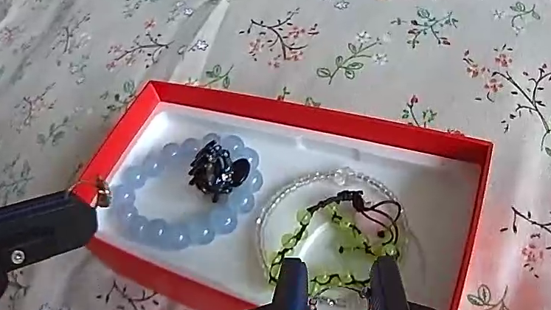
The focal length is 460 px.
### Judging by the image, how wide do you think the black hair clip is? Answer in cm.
2.4 centimeters

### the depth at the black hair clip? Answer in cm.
19.1 centimeters

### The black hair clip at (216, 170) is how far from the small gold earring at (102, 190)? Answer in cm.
6.2 centimeters

